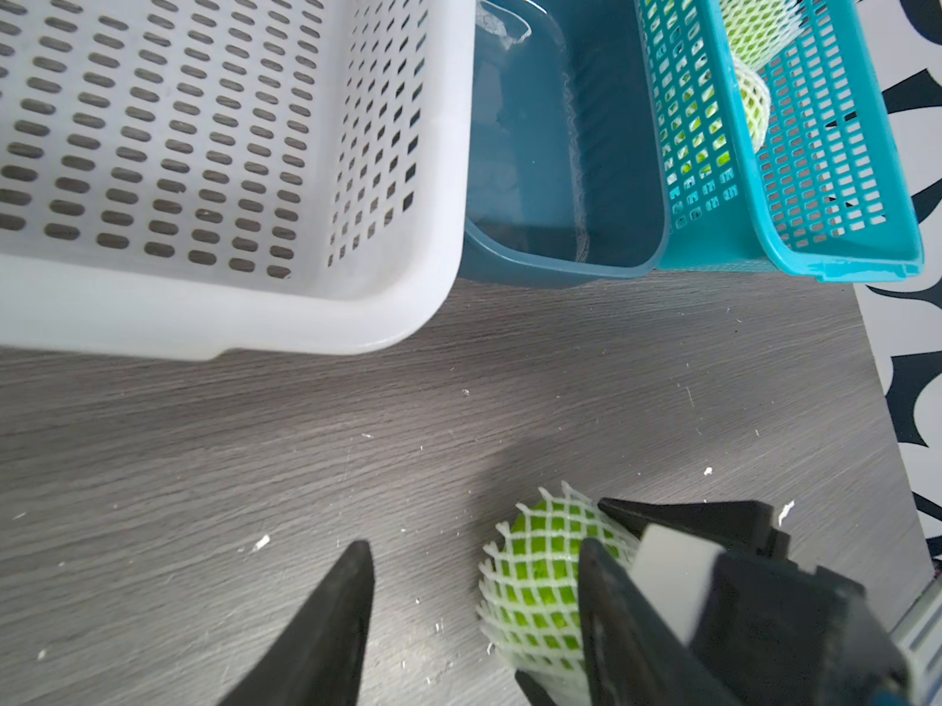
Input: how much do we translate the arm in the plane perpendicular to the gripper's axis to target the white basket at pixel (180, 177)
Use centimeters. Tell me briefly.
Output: Roughly 13.2cm to the left and 6.8cm up.
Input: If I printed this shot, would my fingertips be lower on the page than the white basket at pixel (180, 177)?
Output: Yes.
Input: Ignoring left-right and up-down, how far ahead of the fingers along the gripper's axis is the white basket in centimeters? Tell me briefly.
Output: 13.1cm forward.
